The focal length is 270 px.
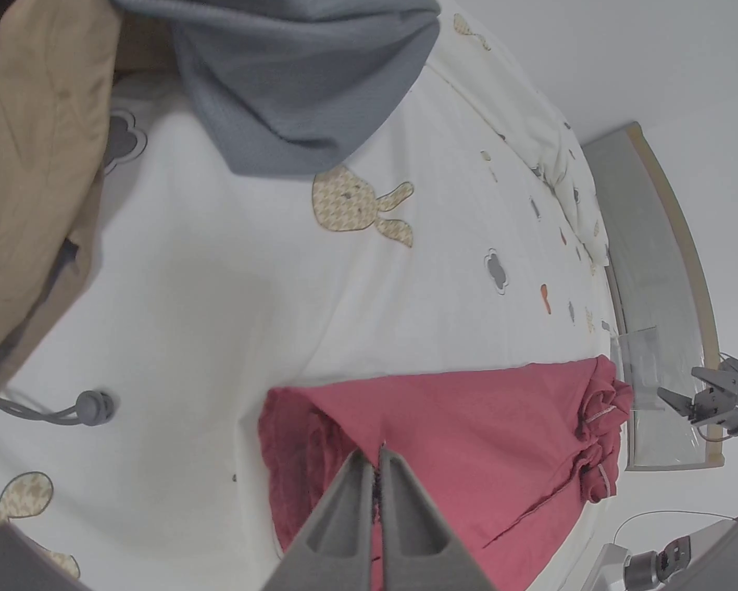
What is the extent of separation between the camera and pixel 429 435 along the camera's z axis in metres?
0.131

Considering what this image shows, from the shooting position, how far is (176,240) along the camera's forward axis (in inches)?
4.00

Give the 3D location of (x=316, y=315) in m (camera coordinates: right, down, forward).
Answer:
(-0.026, 0.009, 0.131)

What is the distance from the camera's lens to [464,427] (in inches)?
6.01

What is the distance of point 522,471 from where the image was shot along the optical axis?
174 millimetres

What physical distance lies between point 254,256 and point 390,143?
15.1 cm

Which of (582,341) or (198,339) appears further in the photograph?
(582,341)

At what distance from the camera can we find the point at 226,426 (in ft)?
0.308

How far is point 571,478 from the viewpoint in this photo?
0.845 ft

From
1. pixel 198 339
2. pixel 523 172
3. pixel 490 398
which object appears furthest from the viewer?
pixel 523 172

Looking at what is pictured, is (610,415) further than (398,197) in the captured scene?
Yes

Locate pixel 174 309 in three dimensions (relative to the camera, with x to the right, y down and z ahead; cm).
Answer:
(-7.9, 0.5, 9.5)

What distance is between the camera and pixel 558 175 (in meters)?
0.503

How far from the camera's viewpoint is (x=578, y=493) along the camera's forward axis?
27.1 cm

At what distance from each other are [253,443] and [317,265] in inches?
3.53

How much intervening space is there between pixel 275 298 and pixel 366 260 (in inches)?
2.37

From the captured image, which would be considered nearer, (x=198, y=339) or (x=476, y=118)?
(x=198, y=339)

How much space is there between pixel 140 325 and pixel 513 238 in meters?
0.363

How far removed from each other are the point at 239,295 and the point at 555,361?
14.89 inches

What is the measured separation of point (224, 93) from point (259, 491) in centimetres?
17.5

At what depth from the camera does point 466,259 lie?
0.231 meters

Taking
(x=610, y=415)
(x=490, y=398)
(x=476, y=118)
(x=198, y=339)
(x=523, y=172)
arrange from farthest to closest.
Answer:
(x=523, y=172)
(x=476, y=118)
(x=610, y=415)
(x=490, y=398)
(x=198, y=339)

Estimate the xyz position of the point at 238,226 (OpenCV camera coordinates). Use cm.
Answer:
(-6.2, -3.3, 11.9)
